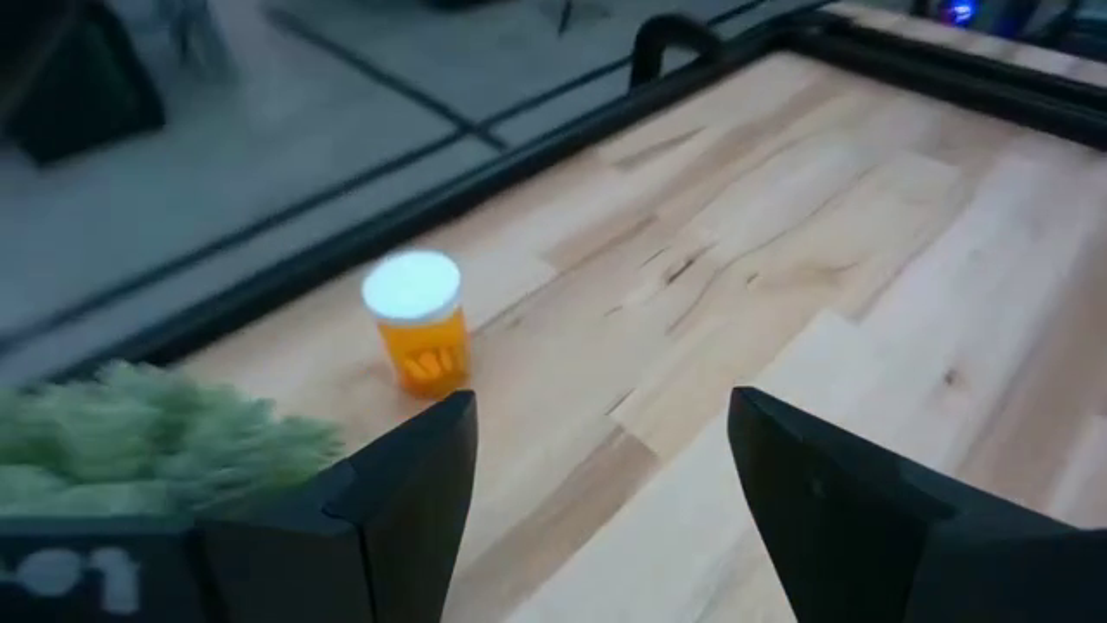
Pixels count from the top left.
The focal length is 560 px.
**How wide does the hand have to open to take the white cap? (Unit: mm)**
About 45 millimeters, judging by the image.

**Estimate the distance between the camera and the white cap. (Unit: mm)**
Roughly 259 millimeters from the viewpoint.

